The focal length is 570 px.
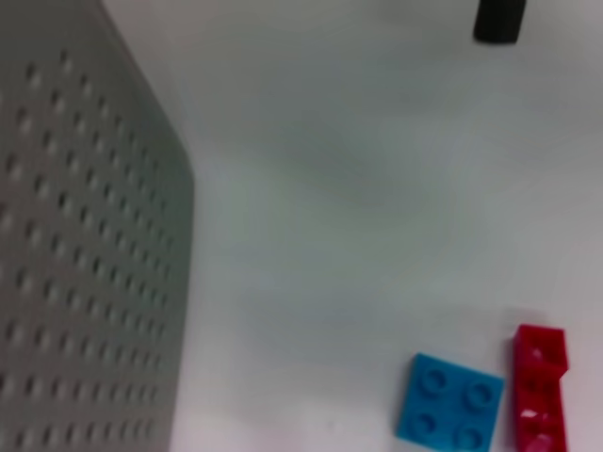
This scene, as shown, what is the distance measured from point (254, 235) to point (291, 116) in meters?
0.06

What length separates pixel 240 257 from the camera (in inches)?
9.42

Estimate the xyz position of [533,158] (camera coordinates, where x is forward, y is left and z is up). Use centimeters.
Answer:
(23.9, -9.8, 3.0)

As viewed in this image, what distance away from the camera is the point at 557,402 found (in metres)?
0.20

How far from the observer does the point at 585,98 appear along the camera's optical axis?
0.803 ft

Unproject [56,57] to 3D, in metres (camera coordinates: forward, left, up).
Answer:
(0.127, 0.053, 0.038)

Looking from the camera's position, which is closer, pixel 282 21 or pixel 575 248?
pixel 575 248

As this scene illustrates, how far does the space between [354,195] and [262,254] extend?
0.152 ft

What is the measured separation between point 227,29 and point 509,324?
0.18 meters

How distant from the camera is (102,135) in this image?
150 mm

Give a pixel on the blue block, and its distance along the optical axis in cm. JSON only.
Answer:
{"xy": [451, 412], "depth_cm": 20.4}

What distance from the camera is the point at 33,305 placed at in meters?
0.12

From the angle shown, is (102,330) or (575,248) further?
(575,248)

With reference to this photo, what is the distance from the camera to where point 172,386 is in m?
0.21

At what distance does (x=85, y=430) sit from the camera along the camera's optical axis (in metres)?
0.14

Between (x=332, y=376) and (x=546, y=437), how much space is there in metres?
0.08

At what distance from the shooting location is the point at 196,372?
22.7cm

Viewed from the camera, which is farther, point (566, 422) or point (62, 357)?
point (566, 422)
